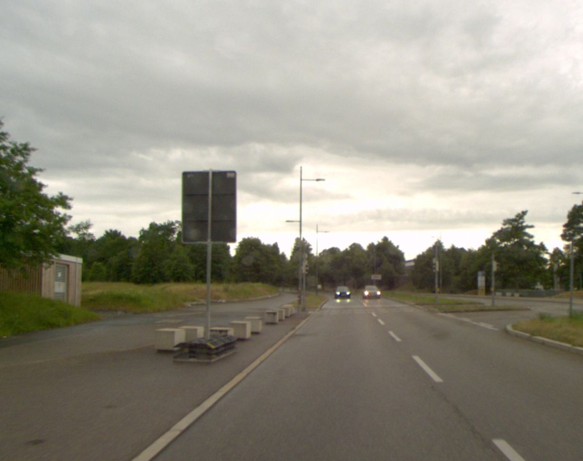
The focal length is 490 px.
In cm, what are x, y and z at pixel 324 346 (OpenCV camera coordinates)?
(99, 324, 1347)

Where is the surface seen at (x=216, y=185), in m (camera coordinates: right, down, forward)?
(-1.57, -0.96, 11.39)

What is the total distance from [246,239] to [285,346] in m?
59.0

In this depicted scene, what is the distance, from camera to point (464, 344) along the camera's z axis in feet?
43.2

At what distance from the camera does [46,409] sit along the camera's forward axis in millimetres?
6814

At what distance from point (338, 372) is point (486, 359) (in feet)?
11.3

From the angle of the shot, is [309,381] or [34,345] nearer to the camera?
[309,381]

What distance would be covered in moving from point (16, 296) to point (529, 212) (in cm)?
6080

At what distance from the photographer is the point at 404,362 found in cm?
1040

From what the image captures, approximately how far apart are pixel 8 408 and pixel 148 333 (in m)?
10.0

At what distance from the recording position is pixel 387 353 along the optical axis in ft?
39.2

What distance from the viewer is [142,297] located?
26950 mm

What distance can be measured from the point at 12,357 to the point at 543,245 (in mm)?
65215

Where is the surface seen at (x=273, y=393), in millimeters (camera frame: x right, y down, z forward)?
(-245, 2633, 7788)

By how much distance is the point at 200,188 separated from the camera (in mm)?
11450

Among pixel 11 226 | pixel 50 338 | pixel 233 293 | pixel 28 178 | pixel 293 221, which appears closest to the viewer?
pixel 50 338

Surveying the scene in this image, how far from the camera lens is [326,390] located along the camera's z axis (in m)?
7.60

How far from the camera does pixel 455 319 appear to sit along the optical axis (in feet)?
72.8

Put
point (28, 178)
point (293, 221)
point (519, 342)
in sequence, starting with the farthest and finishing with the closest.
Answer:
point (293, 221), point (28, 178), point (519, 342)

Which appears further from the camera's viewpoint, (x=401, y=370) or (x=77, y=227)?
(x=77, y=227)

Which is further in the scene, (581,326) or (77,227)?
(77,227)

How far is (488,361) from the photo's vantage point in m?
10.0

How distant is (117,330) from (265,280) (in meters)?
53.1
